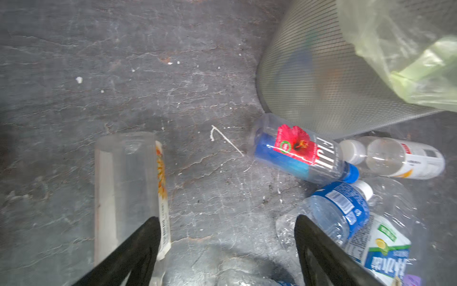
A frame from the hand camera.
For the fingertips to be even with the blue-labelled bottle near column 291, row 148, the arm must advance 12 cm.
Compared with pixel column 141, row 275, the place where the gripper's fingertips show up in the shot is higher.
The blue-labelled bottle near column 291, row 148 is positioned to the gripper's right.
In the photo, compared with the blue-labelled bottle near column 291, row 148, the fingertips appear lower.
